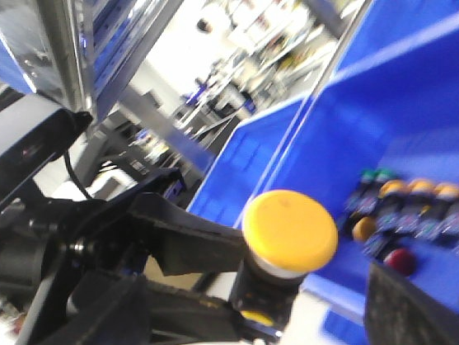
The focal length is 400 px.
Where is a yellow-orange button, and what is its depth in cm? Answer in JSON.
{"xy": [288, 229], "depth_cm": 15.1}
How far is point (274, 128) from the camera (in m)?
0.928
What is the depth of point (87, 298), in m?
0.171
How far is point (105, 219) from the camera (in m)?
0.198
